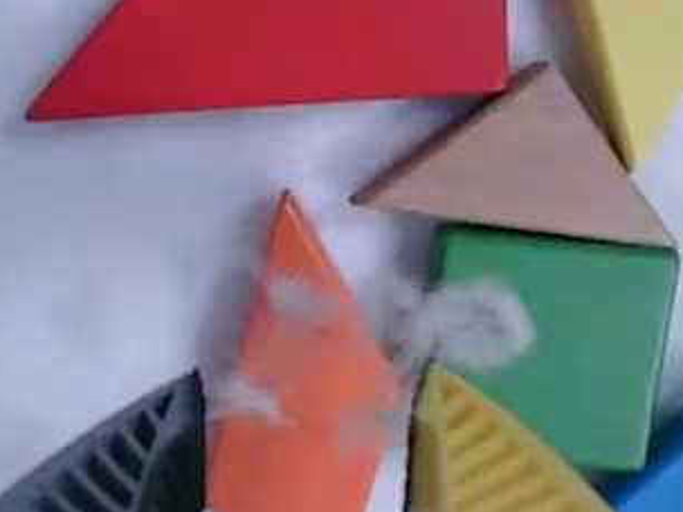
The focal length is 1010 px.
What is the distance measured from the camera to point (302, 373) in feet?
0.495

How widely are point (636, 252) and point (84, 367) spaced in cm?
8.4

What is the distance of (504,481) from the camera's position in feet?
0.358

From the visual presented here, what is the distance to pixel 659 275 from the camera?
149 mm

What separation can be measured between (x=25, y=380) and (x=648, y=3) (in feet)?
0.349

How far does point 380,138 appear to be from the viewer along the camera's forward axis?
0.152 meters

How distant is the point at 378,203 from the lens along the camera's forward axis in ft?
0.477

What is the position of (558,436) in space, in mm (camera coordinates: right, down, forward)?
(32, 26, 153)

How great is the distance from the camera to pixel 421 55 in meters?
0.140

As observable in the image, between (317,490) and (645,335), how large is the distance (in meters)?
0.053

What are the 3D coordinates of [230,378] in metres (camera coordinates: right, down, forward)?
(-0.017, 0.019, 0.156)

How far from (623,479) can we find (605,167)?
0.049 metres

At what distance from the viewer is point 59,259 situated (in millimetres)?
152

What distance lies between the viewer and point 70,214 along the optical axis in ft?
0.494

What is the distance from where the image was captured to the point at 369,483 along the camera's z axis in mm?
155

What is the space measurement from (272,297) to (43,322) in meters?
0.036

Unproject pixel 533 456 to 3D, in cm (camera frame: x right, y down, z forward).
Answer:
(2.1, 2.2, 11.2)

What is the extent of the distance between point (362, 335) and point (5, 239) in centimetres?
5.6
